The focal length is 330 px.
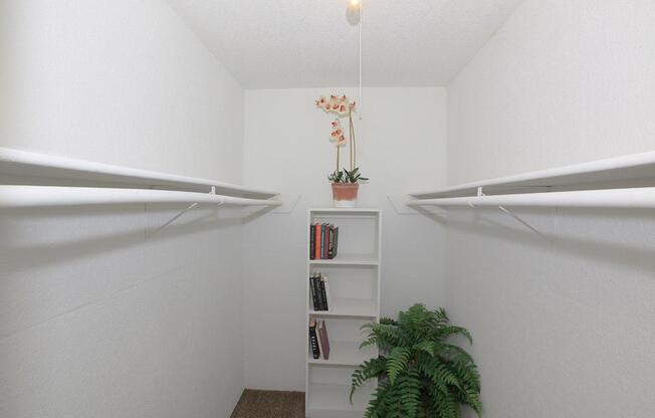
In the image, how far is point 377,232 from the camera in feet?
8.36

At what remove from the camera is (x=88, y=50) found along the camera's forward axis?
1024 mm

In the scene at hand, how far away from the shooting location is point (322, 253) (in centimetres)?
236

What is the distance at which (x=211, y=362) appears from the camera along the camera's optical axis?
2.04 m

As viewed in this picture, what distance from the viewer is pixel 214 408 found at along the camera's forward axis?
2.07 m

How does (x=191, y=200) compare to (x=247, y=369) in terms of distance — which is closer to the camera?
(x=191, y=200)

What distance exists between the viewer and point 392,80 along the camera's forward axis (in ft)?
8.09

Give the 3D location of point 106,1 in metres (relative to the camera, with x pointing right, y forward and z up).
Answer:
(-0.73, 1.10, 0.68)

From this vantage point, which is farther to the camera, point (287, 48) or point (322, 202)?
point (322, 202)

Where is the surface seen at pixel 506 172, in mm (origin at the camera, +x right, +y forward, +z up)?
(866, 1605, 177)

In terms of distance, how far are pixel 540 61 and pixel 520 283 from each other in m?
0.91

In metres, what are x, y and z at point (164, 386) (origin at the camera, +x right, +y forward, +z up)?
(-0.72, 1.46, -0.78)

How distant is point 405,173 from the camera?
262 centimetres

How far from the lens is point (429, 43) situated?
188 cm

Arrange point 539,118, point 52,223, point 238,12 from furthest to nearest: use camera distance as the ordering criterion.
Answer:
point 238,12, point 539,118, point 52,223

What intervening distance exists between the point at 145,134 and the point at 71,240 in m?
0.54

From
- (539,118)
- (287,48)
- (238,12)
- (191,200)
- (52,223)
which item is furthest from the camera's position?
(287,48)

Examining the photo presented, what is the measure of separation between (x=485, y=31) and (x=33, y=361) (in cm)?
223

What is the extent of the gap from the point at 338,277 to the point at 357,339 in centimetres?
49

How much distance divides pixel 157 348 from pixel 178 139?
3.11 feet

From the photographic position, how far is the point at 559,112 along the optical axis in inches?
47.5

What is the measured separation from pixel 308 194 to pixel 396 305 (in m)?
1.11
